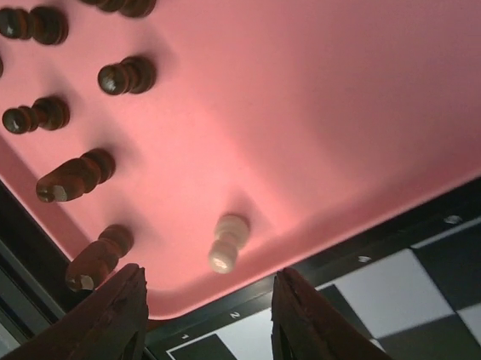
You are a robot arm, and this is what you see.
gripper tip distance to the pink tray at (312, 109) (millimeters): 75
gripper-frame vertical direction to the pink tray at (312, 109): up
